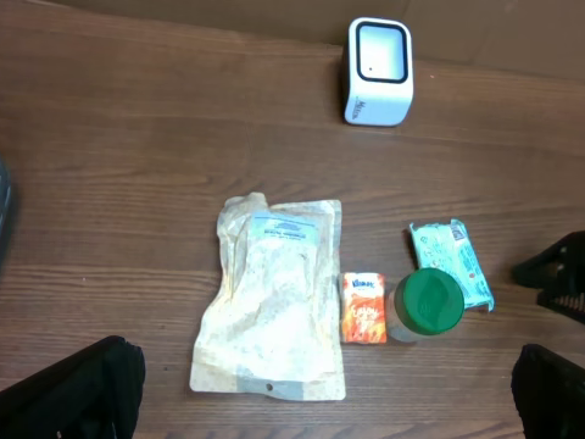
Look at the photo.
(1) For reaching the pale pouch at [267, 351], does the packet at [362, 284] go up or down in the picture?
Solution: down
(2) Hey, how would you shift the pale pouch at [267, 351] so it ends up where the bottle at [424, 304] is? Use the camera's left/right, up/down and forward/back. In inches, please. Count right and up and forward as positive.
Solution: (6.2, 2.0, -0.4)
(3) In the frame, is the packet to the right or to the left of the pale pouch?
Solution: right
